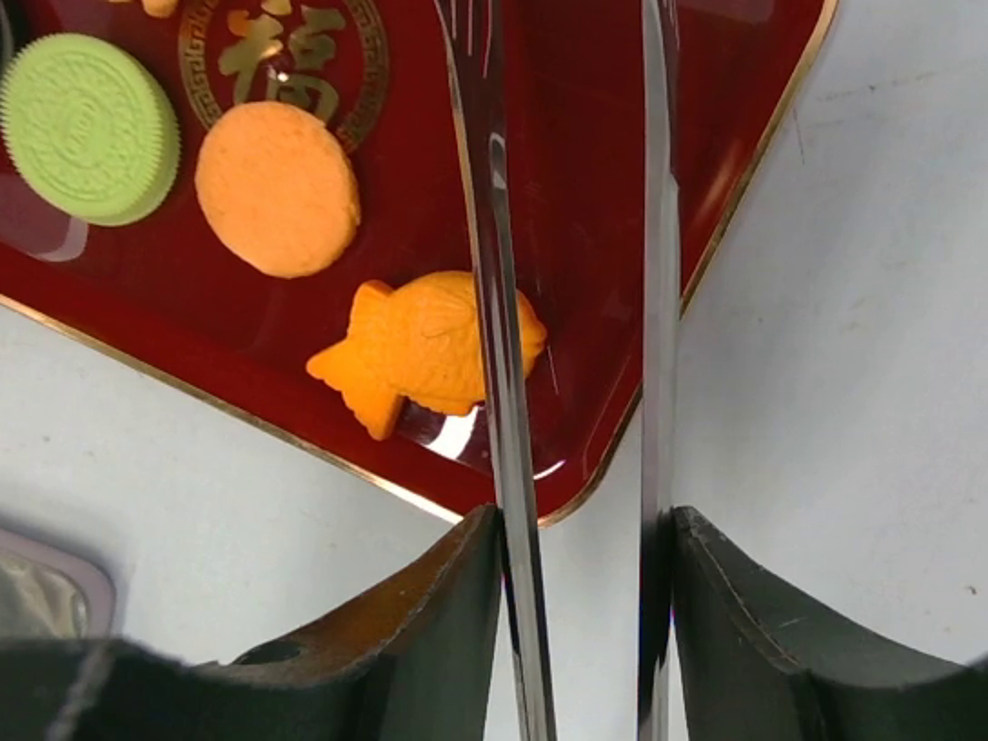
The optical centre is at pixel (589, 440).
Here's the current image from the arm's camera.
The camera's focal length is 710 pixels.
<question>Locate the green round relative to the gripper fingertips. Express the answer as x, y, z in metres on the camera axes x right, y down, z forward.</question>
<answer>(-0.124, -0.096, 0.028)</answer>
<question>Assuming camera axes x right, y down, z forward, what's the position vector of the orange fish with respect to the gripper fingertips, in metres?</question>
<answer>(-0.044, -0.040, 0.029)</answer>
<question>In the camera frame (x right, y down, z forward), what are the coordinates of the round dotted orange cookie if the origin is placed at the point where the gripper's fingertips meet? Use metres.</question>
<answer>(-0.078, -0.082, 0.028)</answer>
